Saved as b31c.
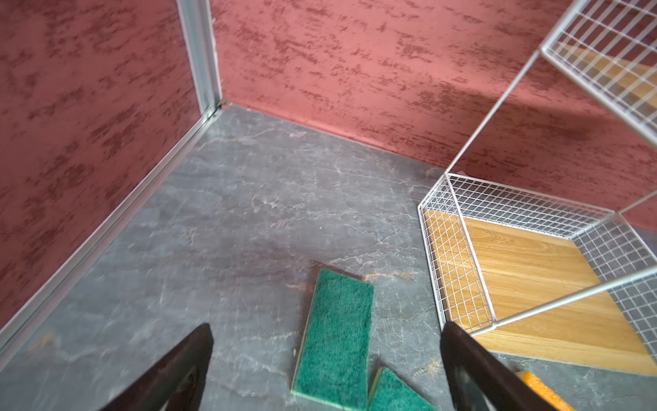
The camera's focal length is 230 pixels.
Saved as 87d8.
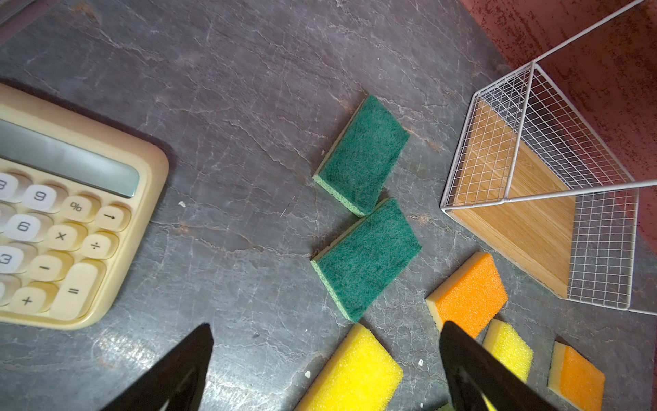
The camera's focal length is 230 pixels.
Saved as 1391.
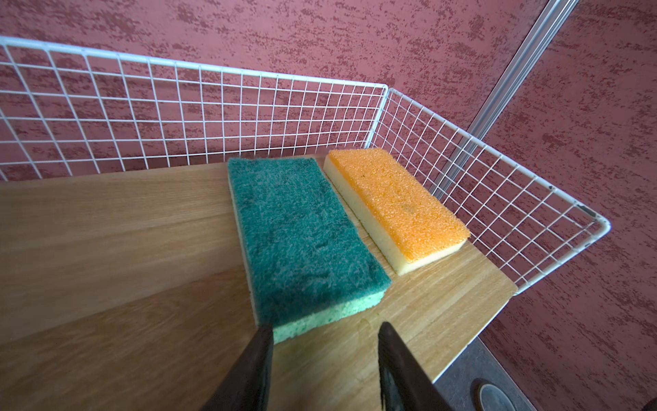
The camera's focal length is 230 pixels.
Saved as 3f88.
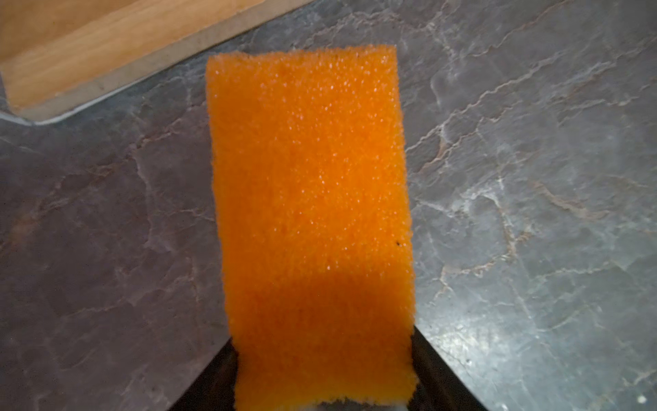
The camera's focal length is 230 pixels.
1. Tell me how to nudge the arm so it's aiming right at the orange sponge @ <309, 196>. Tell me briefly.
0.005m left and 0.051m up should do it.
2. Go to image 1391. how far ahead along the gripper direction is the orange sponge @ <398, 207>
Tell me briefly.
I'd say 0.096m.
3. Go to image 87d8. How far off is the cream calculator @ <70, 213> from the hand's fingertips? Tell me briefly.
It's 0.184m.
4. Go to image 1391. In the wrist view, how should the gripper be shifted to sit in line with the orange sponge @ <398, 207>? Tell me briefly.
Approximately 0.058m right and 0.006m up.
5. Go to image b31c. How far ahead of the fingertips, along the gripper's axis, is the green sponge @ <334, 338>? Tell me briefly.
Estimated 0.094m.
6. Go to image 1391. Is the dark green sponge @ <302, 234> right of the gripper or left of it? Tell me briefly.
Left, no doubt.
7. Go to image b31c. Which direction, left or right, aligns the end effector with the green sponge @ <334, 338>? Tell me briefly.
I'm going with right.
